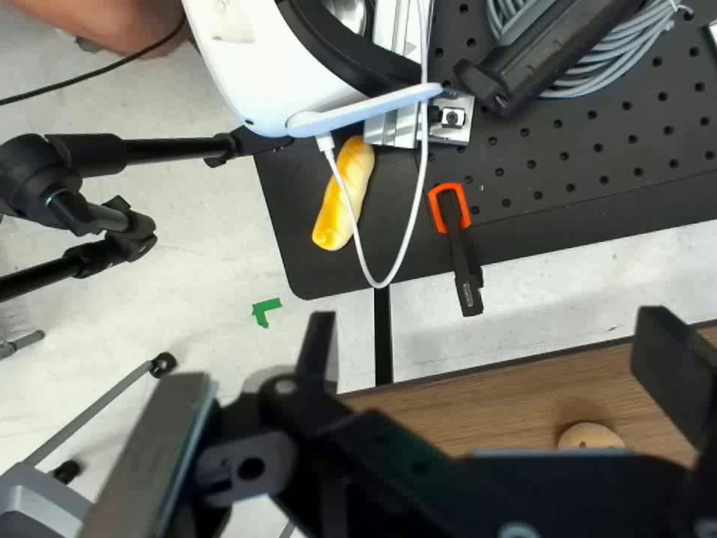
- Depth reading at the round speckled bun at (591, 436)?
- 46.9 cm
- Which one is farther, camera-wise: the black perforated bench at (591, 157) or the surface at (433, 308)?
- The surface at (433, 308)
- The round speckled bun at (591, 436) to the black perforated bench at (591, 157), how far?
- 24.1 cm
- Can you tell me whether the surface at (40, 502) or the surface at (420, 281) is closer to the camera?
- The surface at (40, 502)
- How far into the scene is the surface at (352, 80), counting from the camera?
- 38.7 cm
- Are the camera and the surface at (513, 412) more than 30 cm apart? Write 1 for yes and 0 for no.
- 1
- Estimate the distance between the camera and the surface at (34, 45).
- 145.2 cm
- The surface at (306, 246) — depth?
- 51.0 cm
